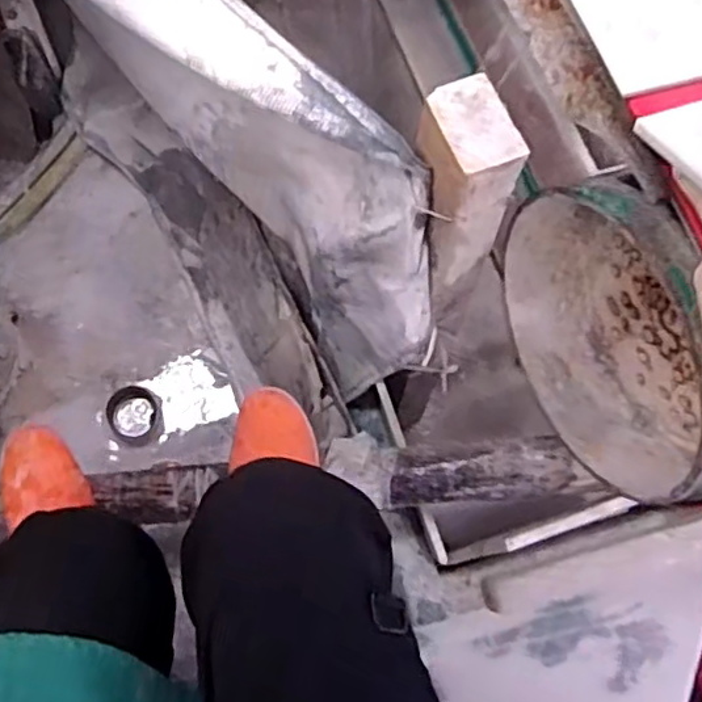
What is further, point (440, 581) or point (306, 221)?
point (440, 581)

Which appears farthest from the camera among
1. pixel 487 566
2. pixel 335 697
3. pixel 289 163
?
pixel 487 566

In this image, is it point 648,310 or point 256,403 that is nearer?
point 648,310

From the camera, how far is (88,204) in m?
1.231

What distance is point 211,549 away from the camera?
0.450 m

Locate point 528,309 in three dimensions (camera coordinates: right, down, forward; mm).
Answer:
(169, -46, 774)

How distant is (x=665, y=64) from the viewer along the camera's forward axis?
1.819 ft

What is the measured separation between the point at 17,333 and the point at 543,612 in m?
0.939

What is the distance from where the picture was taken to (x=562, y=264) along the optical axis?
2.538ft

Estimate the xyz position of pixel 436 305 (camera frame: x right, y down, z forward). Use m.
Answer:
(0.078, -0.048, 0.746)

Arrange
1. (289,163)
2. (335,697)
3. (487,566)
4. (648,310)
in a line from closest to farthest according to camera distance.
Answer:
(335,697) < (648,310) < (289,163) < (487,566)

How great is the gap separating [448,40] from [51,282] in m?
0.756

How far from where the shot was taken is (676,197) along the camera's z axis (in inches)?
20.84

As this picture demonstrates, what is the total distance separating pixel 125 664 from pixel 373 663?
158 mm

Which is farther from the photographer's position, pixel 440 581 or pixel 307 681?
pixel 440 581

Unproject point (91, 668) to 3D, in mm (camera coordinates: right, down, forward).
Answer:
(-155, 186, 434)

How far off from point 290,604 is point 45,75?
1.207 meters

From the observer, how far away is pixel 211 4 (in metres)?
0.638

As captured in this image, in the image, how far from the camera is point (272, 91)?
0.625 meters

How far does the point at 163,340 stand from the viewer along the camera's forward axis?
1.193m

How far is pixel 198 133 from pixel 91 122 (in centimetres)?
43.7

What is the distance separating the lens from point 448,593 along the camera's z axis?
0.983m

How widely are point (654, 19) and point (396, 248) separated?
26.9cm
